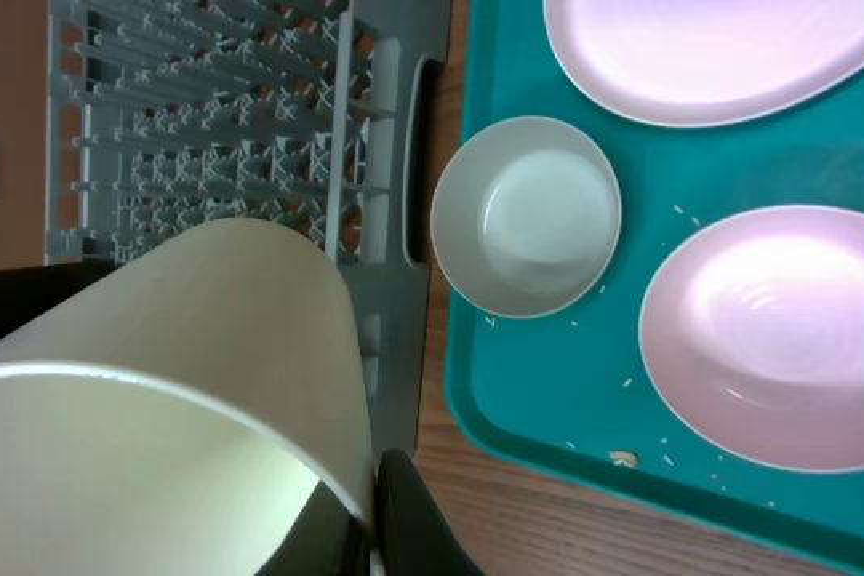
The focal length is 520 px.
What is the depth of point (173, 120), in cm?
58.3
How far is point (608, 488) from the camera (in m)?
0.312
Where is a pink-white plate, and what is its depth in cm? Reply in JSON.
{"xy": [764, 335], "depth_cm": 27.0}
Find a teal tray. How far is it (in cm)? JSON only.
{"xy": [546, 408], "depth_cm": 34.7}
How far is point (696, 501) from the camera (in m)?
0.289
